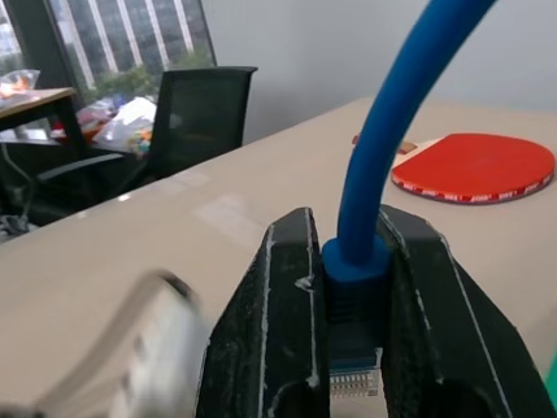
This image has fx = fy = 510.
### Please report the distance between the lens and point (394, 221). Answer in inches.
3.3 inches

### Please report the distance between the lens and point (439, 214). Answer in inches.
18.1 inches

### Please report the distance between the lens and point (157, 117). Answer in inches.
51.1 inches

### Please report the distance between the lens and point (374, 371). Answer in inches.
3.4 inches

